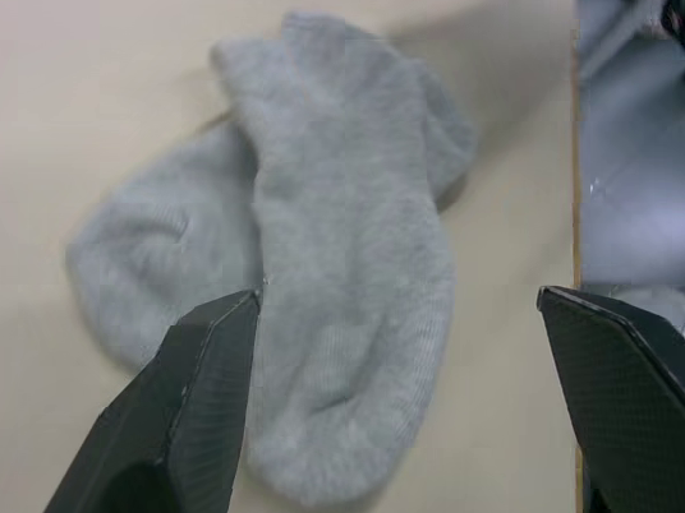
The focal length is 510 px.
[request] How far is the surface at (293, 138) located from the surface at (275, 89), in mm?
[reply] 25
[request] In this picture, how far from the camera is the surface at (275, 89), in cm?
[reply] 19.5
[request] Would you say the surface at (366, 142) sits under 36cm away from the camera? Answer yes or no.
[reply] Yes.
